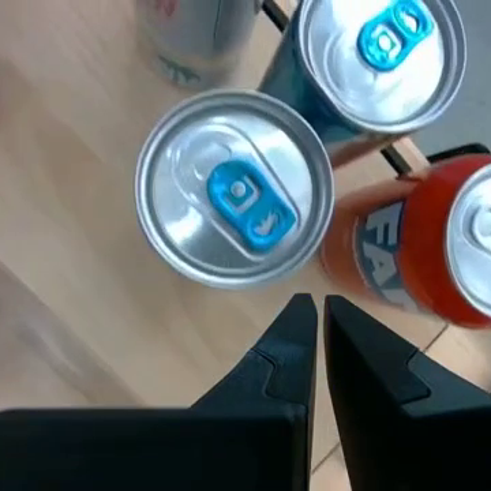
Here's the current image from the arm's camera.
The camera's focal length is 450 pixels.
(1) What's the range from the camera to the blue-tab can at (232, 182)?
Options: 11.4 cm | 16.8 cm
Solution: 11.4 cm
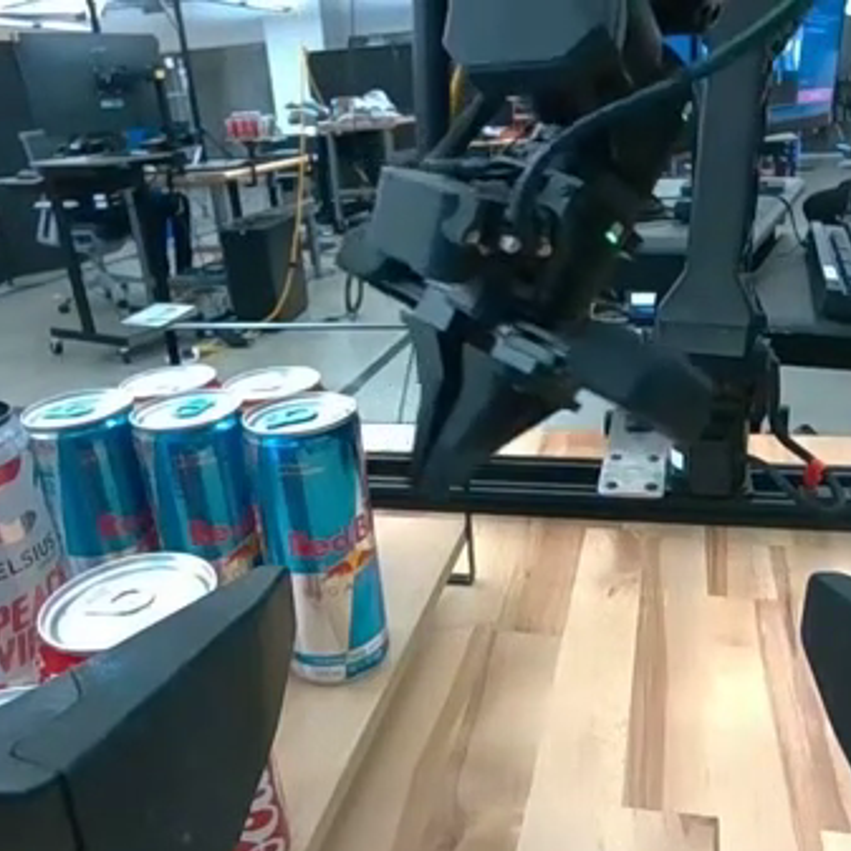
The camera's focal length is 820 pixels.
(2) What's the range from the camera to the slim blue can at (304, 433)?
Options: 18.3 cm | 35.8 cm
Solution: 35.8 cm
